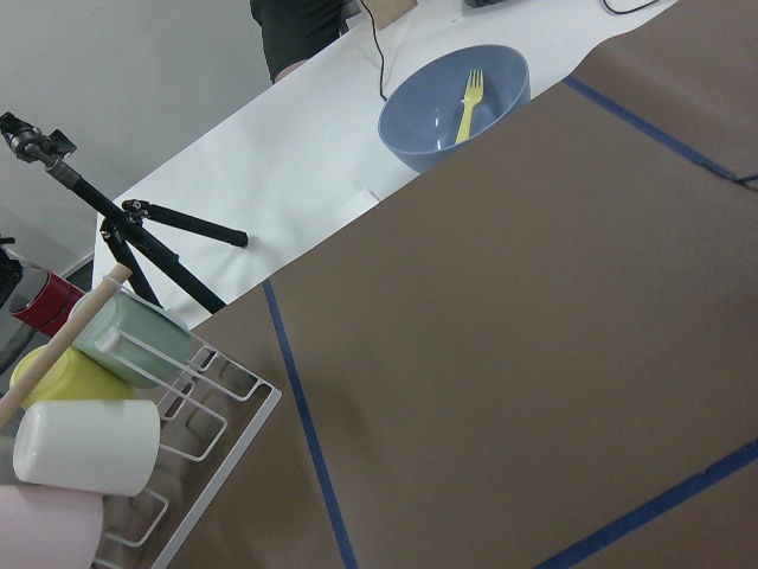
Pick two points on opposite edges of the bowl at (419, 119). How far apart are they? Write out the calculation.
Real span ≈ 19.3 cm
Edge pixels: (386, 145), (520, 53)
Span in pixels = sqrt((520 - 386)^2 + (145 - 53)^2) = 163 px
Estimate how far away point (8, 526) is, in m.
0.371
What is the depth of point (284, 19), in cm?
124.3
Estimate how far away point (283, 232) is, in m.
0.845
